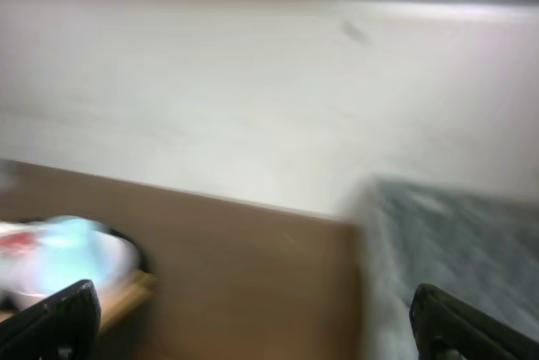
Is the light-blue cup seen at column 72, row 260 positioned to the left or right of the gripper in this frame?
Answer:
Left
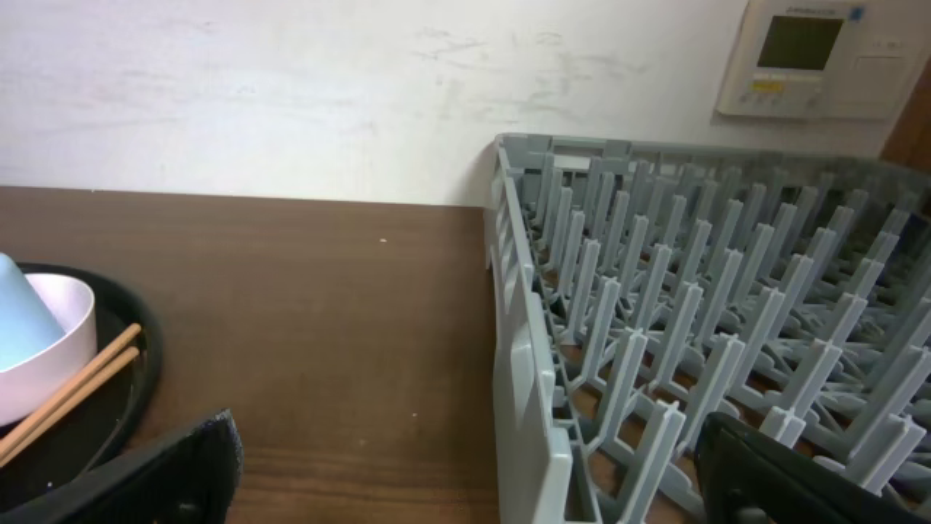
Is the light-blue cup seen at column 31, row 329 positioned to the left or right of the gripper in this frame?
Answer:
Left
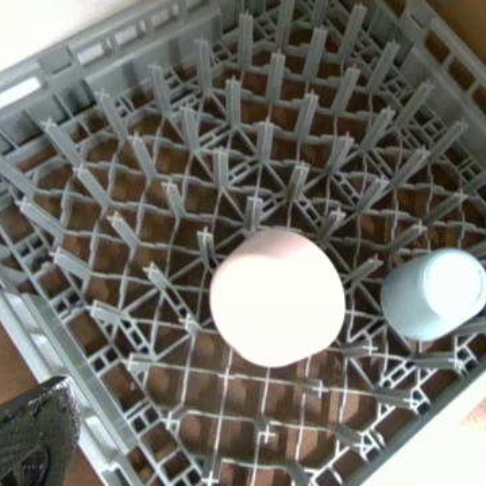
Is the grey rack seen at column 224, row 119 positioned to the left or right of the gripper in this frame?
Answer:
Left
